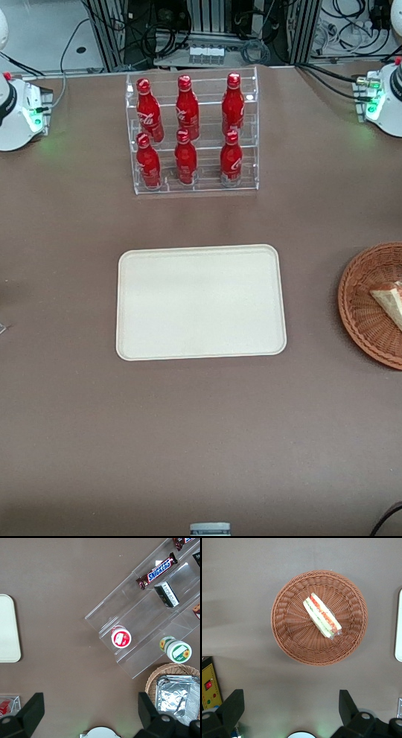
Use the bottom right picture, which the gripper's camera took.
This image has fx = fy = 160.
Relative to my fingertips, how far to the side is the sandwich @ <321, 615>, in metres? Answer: 0.061 right
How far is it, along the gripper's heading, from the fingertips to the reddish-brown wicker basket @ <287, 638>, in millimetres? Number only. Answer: 385
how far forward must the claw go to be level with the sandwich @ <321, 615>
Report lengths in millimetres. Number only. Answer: 298
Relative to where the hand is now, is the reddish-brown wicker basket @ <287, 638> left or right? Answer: left
